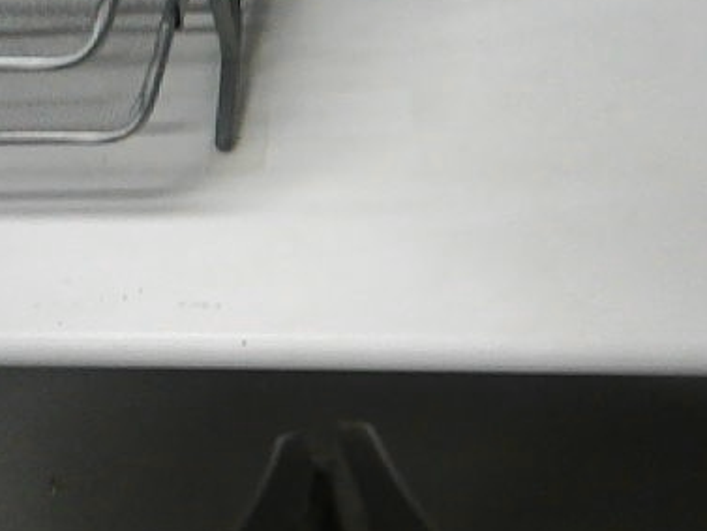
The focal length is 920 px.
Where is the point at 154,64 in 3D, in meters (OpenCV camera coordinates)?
(-0.092, -0.093, 0.425)

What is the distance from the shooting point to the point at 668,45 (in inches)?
18.81

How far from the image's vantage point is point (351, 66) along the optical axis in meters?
0.495

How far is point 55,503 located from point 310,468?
3.976 feet

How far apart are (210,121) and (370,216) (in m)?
0.108

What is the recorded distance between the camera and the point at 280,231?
1.465 ft

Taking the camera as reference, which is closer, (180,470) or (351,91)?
(351,91)

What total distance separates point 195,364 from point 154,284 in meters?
0.045

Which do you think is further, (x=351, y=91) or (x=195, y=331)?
(x=351, y=91)

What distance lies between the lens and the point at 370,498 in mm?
93

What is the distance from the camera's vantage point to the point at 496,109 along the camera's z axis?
470mm

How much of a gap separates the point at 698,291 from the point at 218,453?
910mm

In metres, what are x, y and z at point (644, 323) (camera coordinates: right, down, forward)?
(0.124, 0.025, 0.403)

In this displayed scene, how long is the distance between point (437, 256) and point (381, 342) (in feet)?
0.165

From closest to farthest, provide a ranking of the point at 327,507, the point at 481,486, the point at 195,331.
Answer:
1. the point at 327,507
2. the point at 195,331
3. the point at 481,486

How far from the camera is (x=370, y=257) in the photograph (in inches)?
17.08

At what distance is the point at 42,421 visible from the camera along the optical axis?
1.270 meters

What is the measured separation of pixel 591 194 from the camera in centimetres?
43.8

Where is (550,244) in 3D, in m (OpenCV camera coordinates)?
(0.090, -0.010, 0.427)

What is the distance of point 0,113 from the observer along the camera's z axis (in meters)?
0.503

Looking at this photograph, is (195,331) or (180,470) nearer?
(195,331)

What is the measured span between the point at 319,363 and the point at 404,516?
32.9 centimetres

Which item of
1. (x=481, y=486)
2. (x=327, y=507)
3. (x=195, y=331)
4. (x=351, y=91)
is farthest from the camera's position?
(x=481, y=486)
